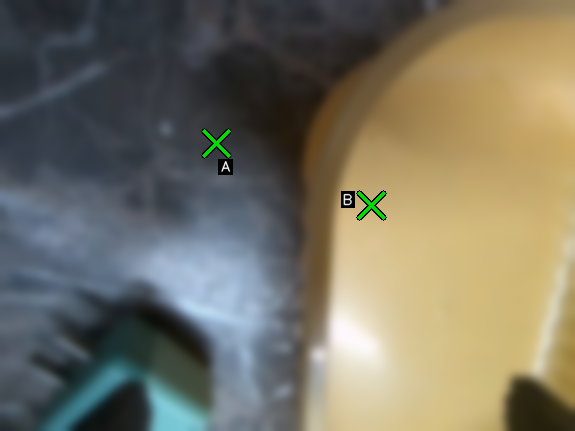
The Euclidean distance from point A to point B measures seven centimetres.
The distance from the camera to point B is fifteen centimetres.
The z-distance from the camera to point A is fourteen centimetres.
